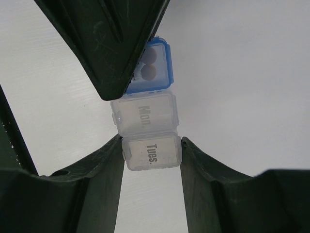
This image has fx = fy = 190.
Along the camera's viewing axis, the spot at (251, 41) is 32.1 centimetres out.
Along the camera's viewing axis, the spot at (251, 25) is 31.4 centimetres out.
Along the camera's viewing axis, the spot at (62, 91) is 29.9 centimetres out.
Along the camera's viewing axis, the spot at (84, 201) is 6.8 centimetres out.
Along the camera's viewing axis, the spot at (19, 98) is 29.2 centimetres out.
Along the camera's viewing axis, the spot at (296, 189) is 3.1 centimetres out.
